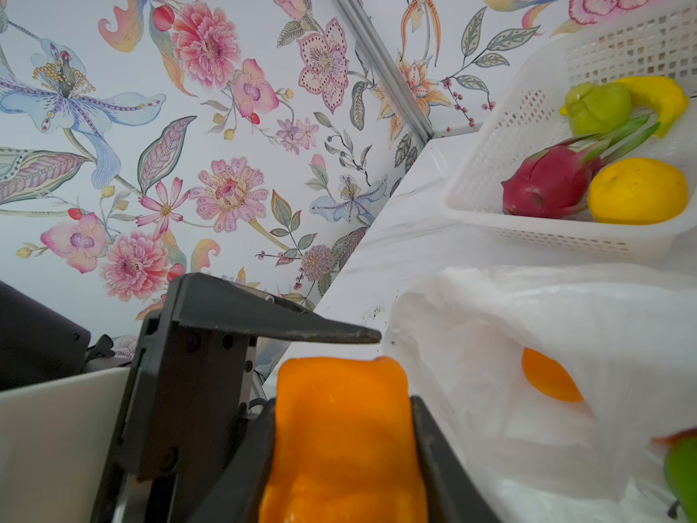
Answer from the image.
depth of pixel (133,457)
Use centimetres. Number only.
10.6
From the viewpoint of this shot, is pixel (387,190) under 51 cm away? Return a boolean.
False
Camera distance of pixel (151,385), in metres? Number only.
0.111
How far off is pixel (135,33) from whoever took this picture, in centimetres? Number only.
46.2
